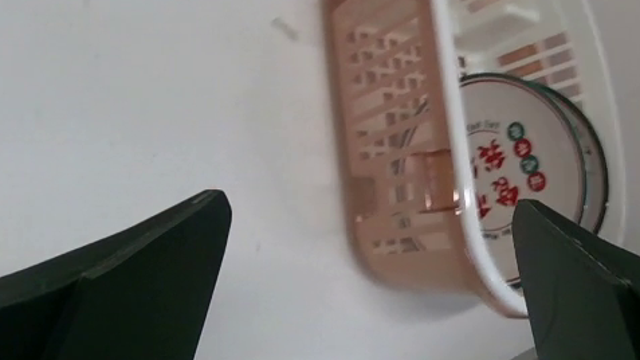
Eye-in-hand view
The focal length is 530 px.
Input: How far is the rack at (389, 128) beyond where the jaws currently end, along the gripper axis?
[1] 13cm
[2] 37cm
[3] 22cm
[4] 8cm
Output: 3
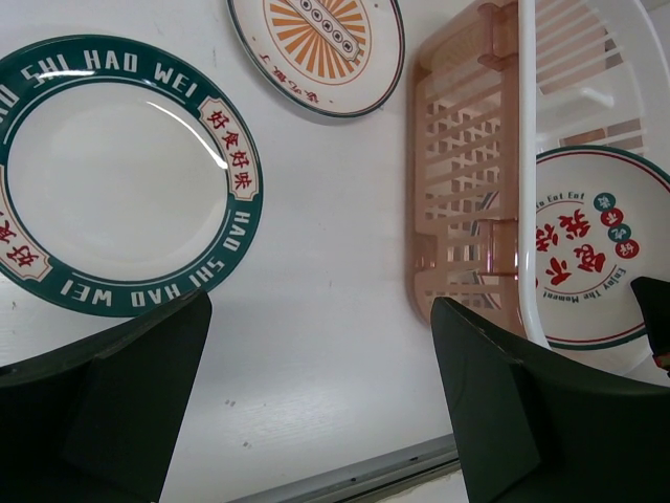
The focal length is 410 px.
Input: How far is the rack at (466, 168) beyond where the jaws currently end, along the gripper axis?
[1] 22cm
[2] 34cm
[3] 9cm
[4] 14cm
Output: 1
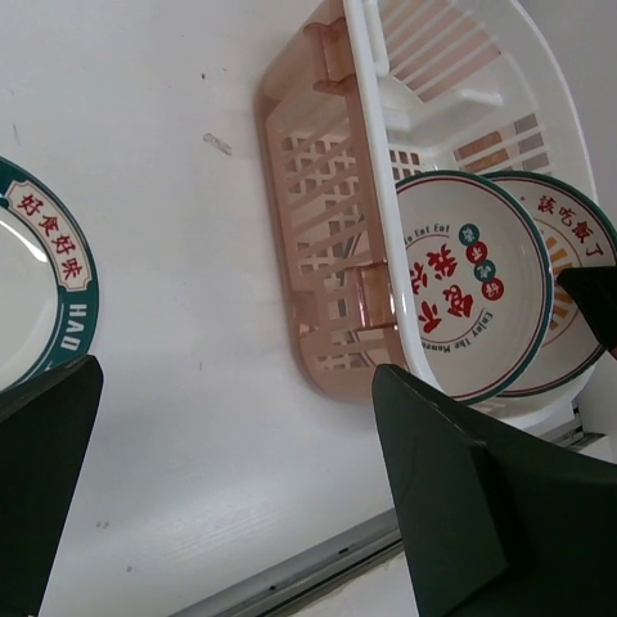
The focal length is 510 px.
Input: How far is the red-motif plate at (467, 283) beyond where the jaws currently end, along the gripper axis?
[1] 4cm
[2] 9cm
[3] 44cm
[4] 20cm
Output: 4
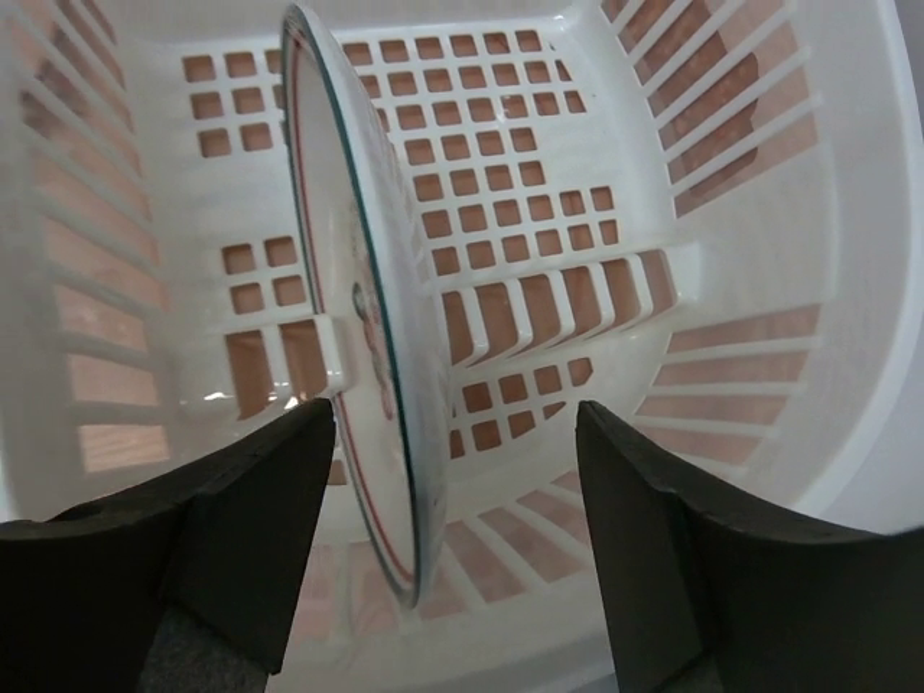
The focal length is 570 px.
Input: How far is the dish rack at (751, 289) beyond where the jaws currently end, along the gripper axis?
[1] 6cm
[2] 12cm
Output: 2
